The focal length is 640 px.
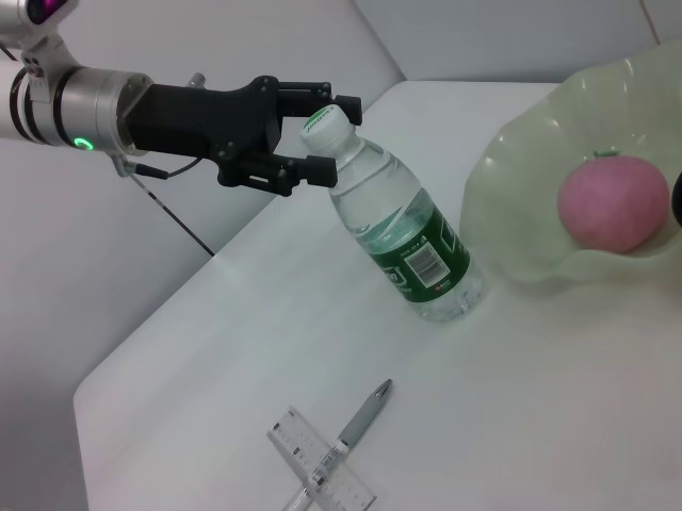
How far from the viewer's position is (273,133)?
432 millimetres

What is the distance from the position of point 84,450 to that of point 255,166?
1.419 ft

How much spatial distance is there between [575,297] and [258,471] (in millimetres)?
262

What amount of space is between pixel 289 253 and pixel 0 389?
39.4 cm

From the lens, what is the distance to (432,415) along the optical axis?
1.386 ft

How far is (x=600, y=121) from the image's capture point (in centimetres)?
49.1

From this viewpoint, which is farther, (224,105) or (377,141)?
(377,141)

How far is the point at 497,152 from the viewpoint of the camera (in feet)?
1.621

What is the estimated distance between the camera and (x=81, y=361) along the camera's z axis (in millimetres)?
819

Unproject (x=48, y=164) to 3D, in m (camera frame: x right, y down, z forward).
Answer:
(-0.347, -0.108, 0.754)

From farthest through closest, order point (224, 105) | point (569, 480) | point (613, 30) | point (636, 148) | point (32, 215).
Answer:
point (32, 215), point (613, 30), point (636, 148), point (224, 105), point (569, 480)

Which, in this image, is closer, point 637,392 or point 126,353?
point 637,392

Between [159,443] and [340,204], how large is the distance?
1.029 ft

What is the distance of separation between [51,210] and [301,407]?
1.437ft

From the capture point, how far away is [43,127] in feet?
1.413

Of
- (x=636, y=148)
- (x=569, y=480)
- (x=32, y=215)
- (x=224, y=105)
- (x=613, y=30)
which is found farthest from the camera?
(x=32, y=215)

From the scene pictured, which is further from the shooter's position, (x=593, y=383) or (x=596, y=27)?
(x=596, y=27)

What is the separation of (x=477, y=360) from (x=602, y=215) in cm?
12.2

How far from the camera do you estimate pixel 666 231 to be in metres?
0.404

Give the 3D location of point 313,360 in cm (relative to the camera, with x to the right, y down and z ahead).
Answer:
(-2.9, 8.7, 54.4)

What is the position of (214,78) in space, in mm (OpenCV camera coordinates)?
(-164, -221, 801)

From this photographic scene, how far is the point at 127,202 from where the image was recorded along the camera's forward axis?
0.805 metres

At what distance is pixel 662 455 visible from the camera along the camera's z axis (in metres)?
0.316
